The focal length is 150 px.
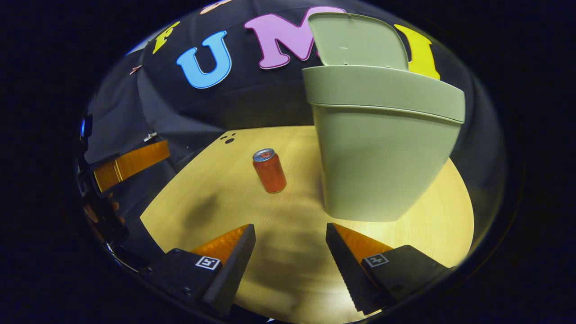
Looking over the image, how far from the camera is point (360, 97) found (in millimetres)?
101

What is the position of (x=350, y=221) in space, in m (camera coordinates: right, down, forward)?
(0.125, 0.124, 0.252)

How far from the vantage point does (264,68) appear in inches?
15.84

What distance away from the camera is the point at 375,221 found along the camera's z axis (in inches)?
9.11

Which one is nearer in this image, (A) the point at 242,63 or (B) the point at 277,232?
(B) the point at 277,232

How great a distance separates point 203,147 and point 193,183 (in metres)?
0.462

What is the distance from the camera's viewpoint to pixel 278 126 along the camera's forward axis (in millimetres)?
690

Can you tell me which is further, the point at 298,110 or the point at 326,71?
the point at 298,110

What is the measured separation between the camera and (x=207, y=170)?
529 millimetres

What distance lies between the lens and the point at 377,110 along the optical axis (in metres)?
0.103

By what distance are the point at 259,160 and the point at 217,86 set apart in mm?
509

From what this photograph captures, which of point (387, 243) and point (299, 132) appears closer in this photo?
point (387, 243)

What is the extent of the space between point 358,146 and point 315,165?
0.274m

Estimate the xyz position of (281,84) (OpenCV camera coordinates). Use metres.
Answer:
(-0.026, -0.347, 0.462)

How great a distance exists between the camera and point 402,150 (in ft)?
0.393

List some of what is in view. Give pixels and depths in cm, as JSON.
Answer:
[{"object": "pop can", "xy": [269, 171], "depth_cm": 31.6}, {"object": "garbage bin", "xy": [382, 153], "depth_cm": 13.3}]

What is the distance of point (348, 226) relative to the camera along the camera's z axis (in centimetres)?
24.4

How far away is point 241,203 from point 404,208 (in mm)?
367
